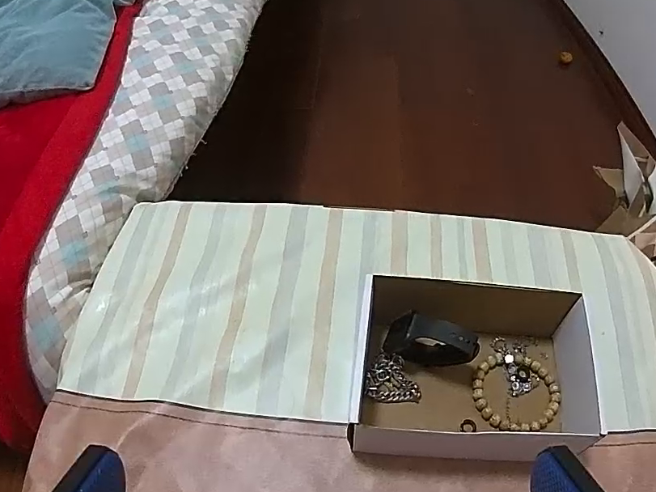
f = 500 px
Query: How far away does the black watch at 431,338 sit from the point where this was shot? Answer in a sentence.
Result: The black watch at 431,338 lies at roughly 35.5 cm from the camera.
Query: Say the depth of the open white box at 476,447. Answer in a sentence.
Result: The z-distance from the camera to the open white box at 476,447 is 32.6 cm.
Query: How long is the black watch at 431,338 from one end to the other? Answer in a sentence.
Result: The actual length of the black watch at 431,338 is close to 7.0 cm.
